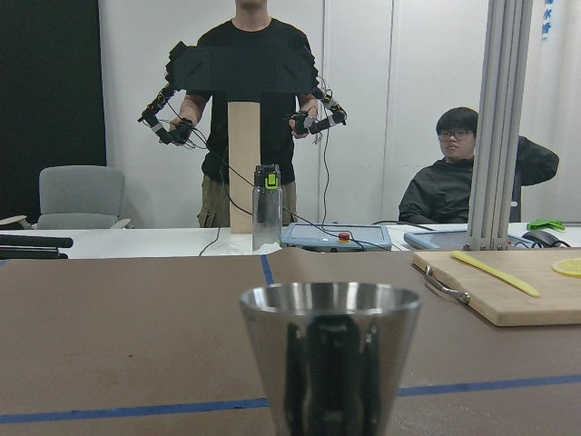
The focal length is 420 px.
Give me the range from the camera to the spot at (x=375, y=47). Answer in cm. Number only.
256.5
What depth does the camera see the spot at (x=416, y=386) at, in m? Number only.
0.345
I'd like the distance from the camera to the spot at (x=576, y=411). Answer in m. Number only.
0.315
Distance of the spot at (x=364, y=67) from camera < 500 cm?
yep
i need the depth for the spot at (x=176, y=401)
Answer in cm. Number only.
32.1
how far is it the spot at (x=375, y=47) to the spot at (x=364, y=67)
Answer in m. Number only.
0.133
